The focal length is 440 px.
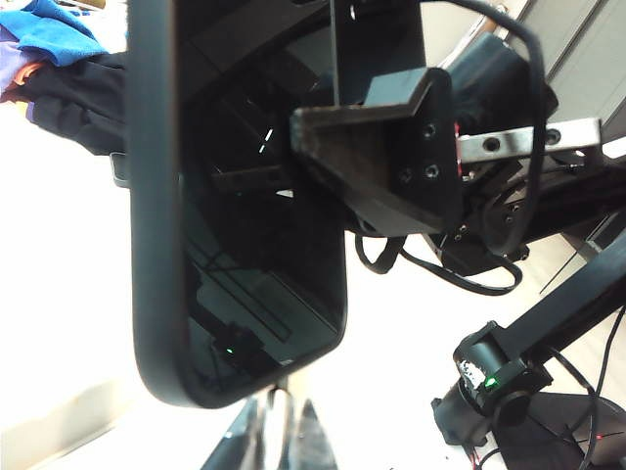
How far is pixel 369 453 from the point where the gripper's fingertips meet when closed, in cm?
42.6

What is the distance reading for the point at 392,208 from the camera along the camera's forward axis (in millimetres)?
144

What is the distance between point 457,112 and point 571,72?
3.87 meters

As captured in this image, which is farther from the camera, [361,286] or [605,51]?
[605,51]

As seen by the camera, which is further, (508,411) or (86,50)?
(86,50)

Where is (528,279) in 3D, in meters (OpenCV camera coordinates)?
(1.227, 0.257, 2.640)

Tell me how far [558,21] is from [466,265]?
13.443ft

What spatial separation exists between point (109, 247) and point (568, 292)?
1.682 ft

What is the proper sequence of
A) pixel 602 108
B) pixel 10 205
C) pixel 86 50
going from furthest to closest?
pixel 602 108 → pixel 86 50 → pixel 10 205

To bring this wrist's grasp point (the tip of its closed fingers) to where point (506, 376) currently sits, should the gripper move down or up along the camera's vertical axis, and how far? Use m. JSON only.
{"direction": "down", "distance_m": 0.099}

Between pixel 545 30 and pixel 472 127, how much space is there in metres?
4.16

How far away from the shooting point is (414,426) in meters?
0.52

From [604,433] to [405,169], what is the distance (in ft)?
1.97

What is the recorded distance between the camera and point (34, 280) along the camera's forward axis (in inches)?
18.52

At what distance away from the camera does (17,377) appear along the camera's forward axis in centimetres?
35.8

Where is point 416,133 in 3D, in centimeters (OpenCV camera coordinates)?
(3.5, -3.8, 16.4)

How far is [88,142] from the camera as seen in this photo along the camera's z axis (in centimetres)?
68.3

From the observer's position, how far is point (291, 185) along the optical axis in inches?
4.62

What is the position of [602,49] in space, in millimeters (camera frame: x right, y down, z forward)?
(2035, -1353, 3222)

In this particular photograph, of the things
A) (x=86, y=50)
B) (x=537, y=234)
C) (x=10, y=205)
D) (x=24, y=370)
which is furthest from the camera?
(x=86, y=50)

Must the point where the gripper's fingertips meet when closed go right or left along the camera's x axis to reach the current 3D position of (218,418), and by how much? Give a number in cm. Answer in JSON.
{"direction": "left", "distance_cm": 9.0}

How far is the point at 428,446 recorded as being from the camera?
0.51 metres

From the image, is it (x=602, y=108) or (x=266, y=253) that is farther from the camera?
(x=602, y=108)

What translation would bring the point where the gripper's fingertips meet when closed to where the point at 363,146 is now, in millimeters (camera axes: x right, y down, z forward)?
(23, -67, 47)

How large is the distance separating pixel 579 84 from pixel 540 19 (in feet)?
2.46

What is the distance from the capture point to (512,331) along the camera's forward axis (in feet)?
1.48

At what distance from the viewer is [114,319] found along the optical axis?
18.52 inches
